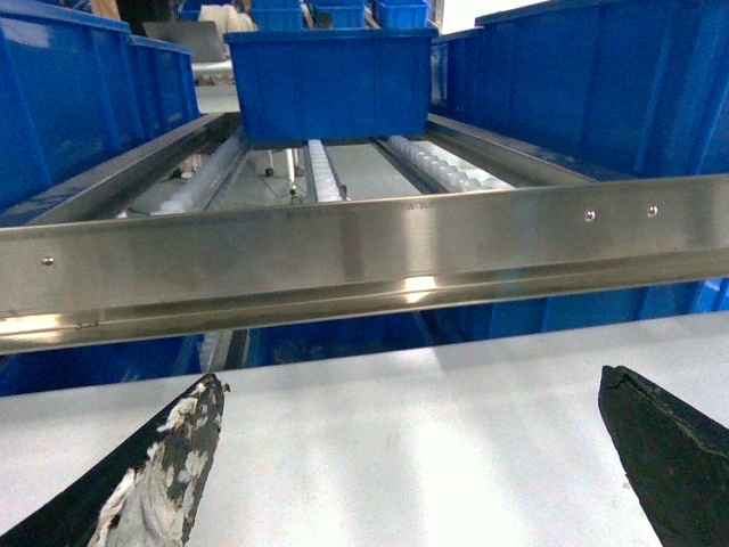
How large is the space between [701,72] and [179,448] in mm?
462

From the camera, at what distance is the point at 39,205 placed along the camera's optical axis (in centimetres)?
38.1

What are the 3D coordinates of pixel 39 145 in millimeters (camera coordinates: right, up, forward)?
(-306, 126, 418)

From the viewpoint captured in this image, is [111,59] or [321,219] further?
[111,59]

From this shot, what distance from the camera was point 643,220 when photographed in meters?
0.388

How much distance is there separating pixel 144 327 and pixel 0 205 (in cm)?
15.5

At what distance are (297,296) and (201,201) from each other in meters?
0.216

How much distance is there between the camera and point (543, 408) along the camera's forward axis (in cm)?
41.2

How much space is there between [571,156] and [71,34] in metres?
0.573

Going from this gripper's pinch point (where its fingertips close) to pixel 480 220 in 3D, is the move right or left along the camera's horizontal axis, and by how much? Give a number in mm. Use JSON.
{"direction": "right", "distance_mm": 73}

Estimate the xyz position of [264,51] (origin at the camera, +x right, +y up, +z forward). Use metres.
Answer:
(-0.182, 0.378, 0.748)

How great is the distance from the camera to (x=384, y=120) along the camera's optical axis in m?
0.835

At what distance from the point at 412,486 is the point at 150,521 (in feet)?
1.010

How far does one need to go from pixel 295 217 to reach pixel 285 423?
0.589ft

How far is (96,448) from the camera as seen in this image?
37.9cm

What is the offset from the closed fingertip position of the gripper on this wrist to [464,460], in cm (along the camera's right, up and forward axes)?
(6.0, -11.8, 26.7)

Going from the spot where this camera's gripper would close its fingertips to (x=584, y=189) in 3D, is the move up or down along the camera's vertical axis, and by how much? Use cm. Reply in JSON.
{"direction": "up", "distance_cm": 9.7}

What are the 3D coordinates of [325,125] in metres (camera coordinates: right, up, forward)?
(-0.092, 0.283, 0.824)

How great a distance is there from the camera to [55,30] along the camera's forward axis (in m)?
0.468

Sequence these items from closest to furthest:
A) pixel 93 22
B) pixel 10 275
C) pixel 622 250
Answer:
1. pixel 10 275
2. pixel 622 250
3. pixel 93 22

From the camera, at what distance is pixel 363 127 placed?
2.743 ft

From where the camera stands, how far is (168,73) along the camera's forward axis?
35.15 inches

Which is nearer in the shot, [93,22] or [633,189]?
[633,189]

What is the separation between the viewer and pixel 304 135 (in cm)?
82.8

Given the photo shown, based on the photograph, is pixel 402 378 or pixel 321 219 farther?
pixel 402 378

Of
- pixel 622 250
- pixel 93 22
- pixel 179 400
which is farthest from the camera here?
pixel 93 22

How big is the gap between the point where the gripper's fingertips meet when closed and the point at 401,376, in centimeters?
35.0
